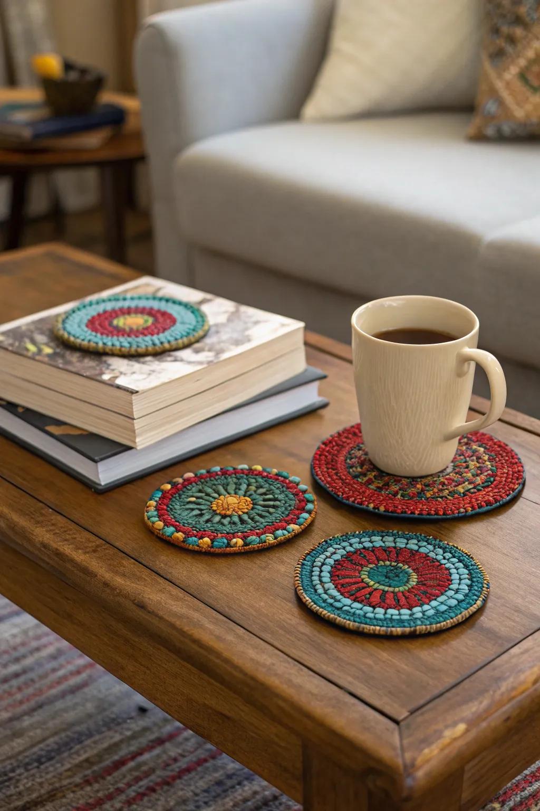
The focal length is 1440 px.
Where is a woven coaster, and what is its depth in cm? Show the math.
Position in the image: (420, 494)
Opposite edges: (313, 473), (524, 482)
Size in pixels = √((524 − 313)² + (482 − 473)²) = 211 px
Actual size ≈ 14.8 cm
Depth = focal length × actual size / size in pixels = 1440 × 14.8 / 211 = 101.0 cm
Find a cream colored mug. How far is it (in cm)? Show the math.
Position in the image: (420, 382)
Opposite edges: (417, 296), (420, 474)
Size in pixels = √((420 − 417)² + (474 − 296)²) = 178 px
Actual size ≈ 12.3 cm
Depth = focal length × actual size / size in pixels = 1440 × 12.3 / 178 = 99.5 cm
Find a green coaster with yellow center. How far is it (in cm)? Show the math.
Position in the image: (230, 508)
Opposite edges: (144, 514), (316, 505)
Size in pixels = √((316 − 144)² + (514 − 505)²) = 172 px
Actual size ≈ 11.7 cm
Depth = focal length × actual size / size in pixels = 1440 × 11.7 / 172 = 98.0 cm
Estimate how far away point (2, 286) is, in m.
1.412
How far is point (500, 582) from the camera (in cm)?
90.8
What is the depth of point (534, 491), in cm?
100.6
